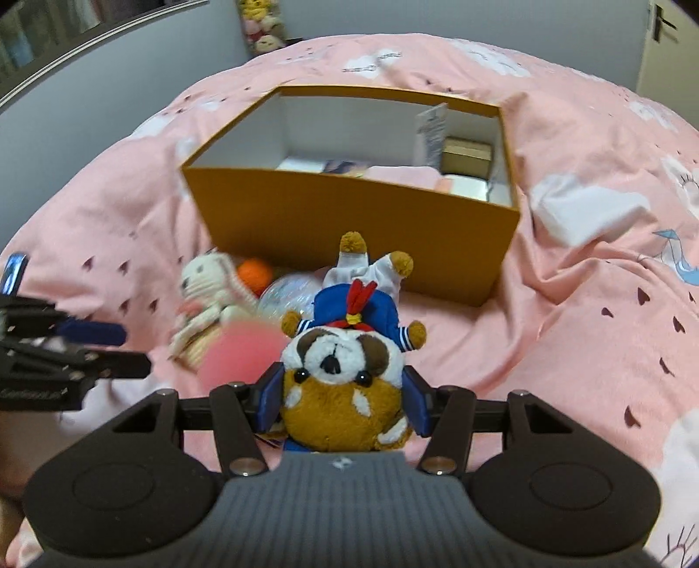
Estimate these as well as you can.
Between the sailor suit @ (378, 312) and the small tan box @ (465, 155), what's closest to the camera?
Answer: The sailor suit
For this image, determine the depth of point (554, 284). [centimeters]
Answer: 23.2 centimeters
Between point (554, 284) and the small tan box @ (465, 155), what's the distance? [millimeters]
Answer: 193 millimeters
